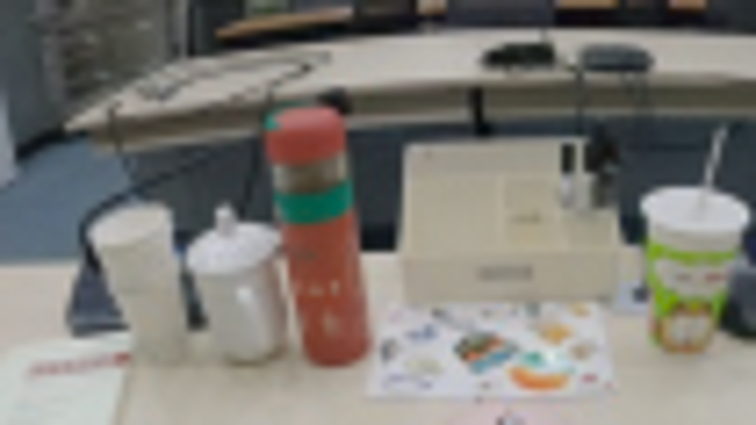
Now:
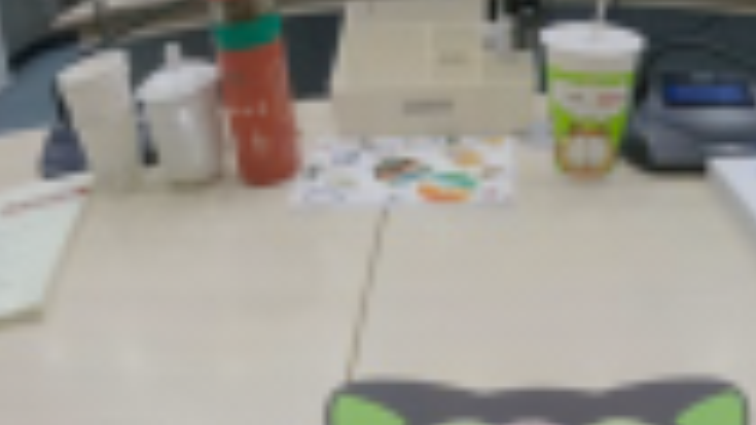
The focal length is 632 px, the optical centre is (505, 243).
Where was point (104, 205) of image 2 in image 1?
[149, 377]
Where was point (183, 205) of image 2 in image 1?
[244, 386]
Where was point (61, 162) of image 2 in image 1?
[92, 313]
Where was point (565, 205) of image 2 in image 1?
[667, 388]
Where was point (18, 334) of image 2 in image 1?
out of view
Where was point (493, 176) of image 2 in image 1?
[587, 356]
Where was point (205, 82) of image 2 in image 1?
[265, 254]
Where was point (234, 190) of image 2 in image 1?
[299, 370]
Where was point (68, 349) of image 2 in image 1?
out of view
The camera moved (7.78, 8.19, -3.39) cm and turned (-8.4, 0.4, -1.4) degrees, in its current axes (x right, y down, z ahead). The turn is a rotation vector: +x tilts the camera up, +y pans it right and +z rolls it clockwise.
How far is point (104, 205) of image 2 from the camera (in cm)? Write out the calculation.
Match in image 1: (149, 377)
Lens distortion: too large to triangulate
Estimated depth ≈ 56.2 cm
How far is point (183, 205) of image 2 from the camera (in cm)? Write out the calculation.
Match in image 1: (244, 386)
Lens distortion: too large to triangulate
Estimated depth ≈ 55.9 cm
